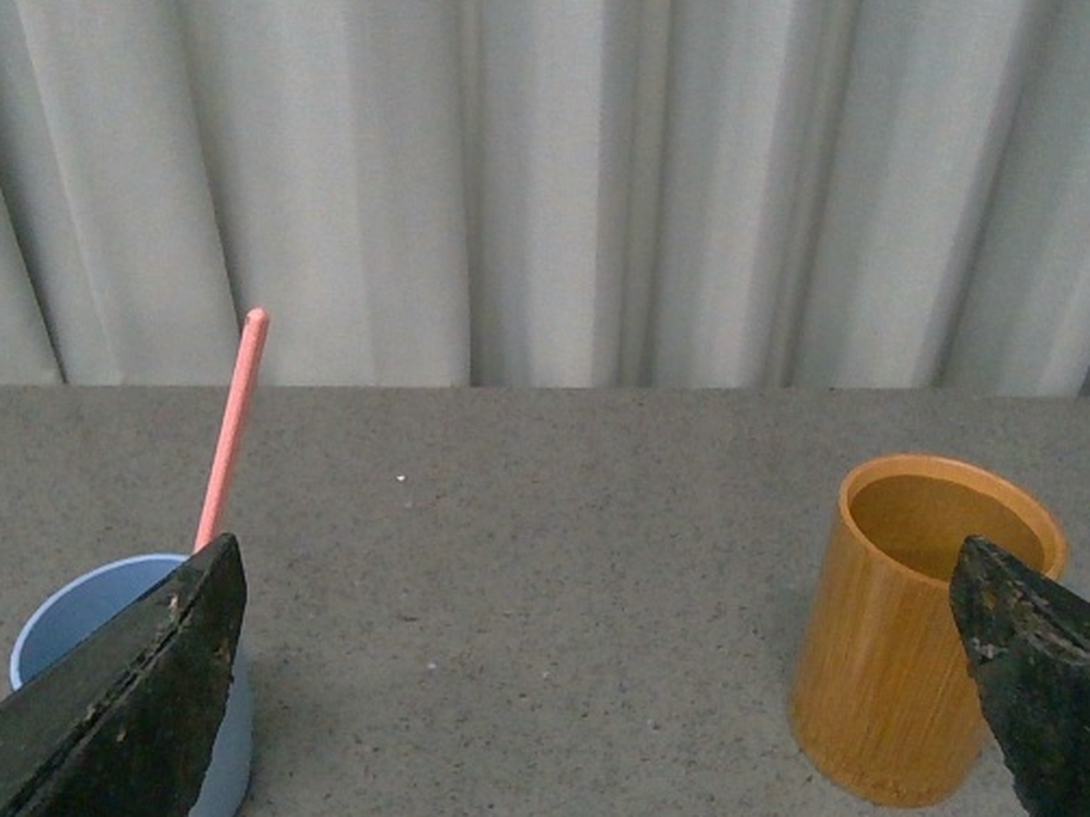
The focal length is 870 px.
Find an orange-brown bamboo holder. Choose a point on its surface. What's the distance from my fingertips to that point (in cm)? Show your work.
Where the fingertips would meet: pixel (578, 557), depth ≈ 10.0 cm
Orange-brown bamboo holder: pixel (883, 711), depth ≈ 34.6 cm
Forward = object depth - fingertip depth = 34.6 - 10.0 = 24.6 cm
Right of the fingertips ≈ 14.3 cm
Down from the fingertips ≈ 11.8 cm
Total distance = √(forward² + right² + down²) = √(24.6² + 14.3² + 11.8²) = 30.8 cm
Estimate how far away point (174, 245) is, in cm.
59.0
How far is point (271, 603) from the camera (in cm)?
46.7
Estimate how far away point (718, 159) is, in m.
0.59
